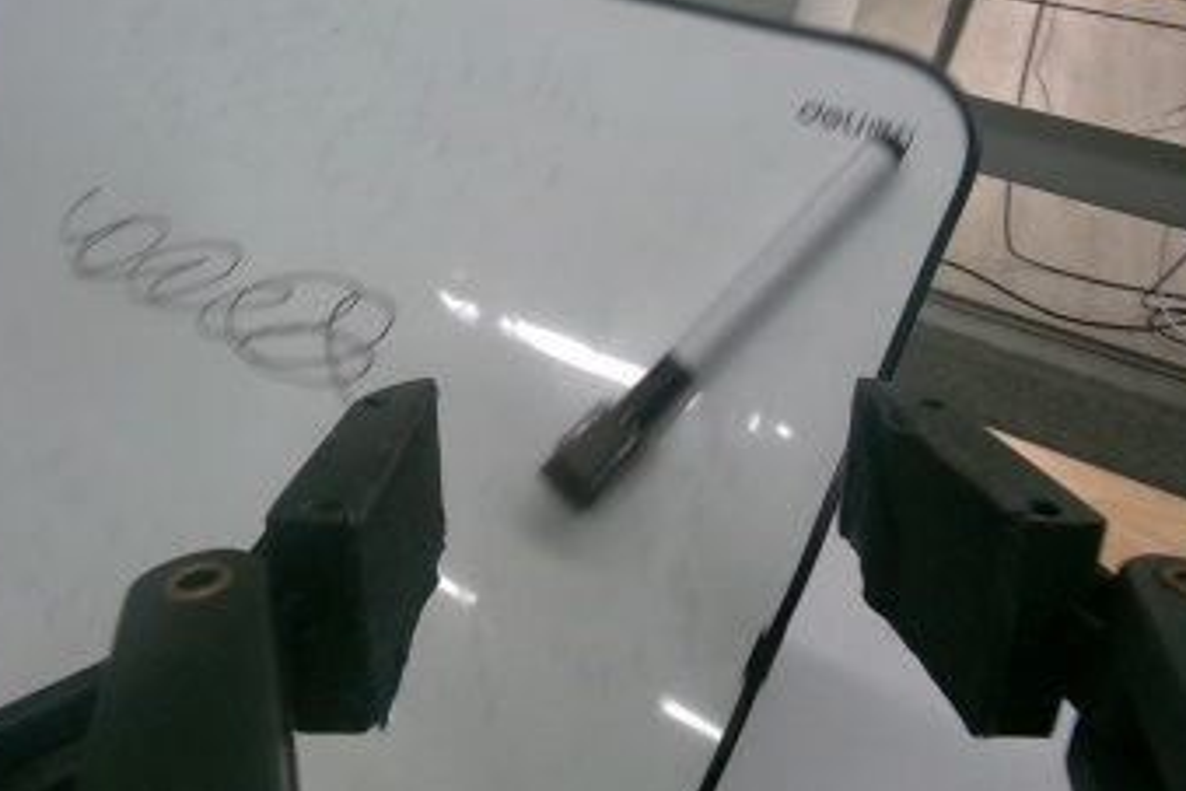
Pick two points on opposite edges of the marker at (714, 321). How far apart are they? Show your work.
Physical span: about 12.3 cm
Opposite edges: (561, 487), (885, 138)
Span in the image = sqrt((885 - 561)^2 + (487 - 138)^2) = 476 px
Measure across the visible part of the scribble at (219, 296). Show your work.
Physical span: about 3.1 cm
Opposite edges: (206, 334), (237, 245)
Span in the image = sqrt((237 - 206)^2 + (334 - 245)^2) = 94 px
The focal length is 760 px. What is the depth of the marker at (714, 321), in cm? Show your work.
Distance = focal length * physical span / span in the image = 760 * 12.3 / 476 = 19.6 cm
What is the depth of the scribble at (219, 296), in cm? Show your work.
Distance = focal length * physical span / span in the image = 760 * 3.1 / 94 = 25.1 cm
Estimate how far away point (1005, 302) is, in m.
1.65
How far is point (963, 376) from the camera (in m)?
1.47
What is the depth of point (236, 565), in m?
0.07
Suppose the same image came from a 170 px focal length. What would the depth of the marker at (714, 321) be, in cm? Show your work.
Distance = focal length * physical span / span in the image = 170 * 12.3 / 476 = 4.4 cm
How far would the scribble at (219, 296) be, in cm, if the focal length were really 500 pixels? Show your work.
Distance = focal length * physical span / span in the image = 500 * 3.1 / 94 = 16.5 cm
